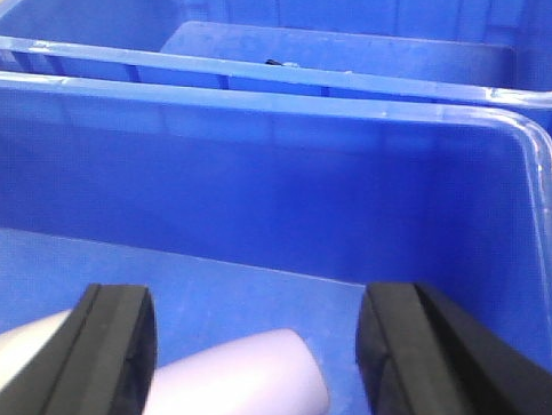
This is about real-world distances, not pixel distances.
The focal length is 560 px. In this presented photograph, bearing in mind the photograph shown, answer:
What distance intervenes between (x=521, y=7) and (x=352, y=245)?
0.340 meters

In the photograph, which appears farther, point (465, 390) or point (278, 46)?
point (278, 46)

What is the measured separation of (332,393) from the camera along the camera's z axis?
0.365 meters

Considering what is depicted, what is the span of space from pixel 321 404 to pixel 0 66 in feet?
1.061

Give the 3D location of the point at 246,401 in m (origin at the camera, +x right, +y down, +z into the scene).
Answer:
(-0.016, 0.103, 0.309)

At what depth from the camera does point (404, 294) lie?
0.110 meters

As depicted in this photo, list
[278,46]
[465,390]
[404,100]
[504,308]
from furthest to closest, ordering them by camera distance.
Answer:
1. [278,46]
2. [404,100]
3. [504,308]
4. [465,390]

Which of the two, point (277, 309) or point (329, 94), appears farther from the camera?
point (277, 309)

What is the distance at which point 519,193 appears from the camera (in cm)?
27.2

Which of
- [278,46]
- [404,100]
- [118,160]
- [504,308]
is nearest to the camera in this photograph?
[504,308]

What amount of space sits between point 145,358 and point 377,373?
4.2 centimetres

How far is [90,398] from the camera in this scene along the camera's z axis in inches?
3.34

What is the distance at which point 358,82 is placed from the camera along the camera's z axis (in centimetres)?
32.6

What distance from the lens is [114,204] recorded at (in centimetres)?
41.3

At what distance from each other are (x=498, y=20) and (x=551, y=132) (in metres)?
0.308

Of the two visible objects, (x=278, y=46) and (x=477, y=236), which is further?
(x=278, y=46)

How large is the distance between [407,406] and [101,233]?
39.7cm

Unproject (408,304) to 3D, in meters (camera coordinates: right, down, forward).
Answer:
(0.024, 0.018, 0.106)

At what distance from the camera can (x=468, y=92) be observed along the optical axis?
1.023 feet

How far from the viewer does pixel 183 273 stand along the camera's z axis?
43.2cm

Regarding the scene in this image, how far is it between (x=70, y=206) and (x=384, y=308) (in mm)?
371

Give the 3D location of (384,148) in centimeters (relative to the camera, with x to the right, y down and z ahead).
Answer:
(6.0, -3.3, 31.4)

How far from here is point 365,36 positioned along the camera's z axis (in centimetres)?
63.2
